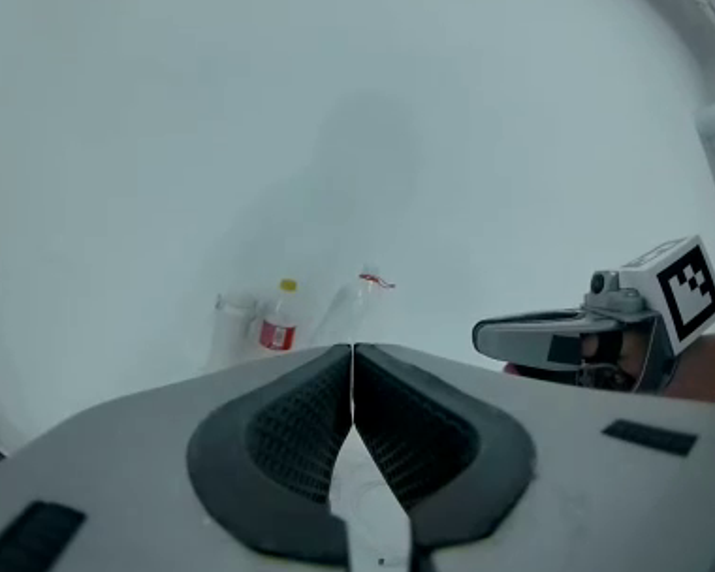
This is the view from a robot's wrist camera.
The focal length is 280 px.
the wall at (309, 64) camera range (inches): 19.3
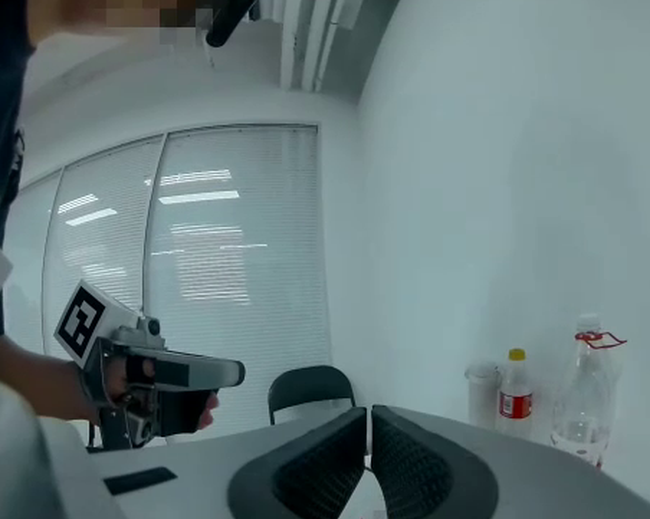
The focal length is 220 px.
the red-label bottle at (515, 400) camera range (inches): 9.3
